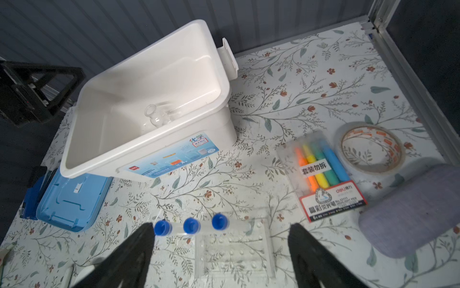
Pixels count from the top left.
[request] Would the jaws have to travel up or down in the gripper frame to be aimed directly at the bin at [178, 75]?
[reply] up
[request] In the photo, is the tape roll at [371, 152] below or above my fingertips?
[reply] above
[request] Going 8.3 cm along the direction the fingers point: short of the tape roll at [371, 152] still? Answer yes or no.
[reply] yes
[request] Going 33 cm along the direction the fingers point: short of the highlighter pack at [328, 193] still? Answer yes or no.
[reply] no
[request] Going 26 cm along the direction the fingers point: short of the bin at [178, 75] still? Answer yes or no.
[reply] yes
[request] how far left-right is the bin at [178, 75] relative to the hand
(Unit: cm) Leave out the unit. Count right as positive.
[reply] -10.6
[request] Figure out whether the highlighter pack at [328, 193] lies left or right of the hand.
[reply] right
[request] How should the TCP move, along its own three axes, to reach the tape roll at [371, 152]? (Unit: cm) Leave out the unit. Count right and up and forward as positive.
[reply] (+27.4, -6.2, +18.6)
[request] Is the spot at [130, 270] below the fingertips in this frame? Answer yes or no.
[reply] yes
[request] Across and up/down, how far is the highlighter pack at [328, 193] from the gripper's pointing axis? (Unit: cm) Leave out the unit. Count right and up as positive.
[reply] (+18.3, -11.0)
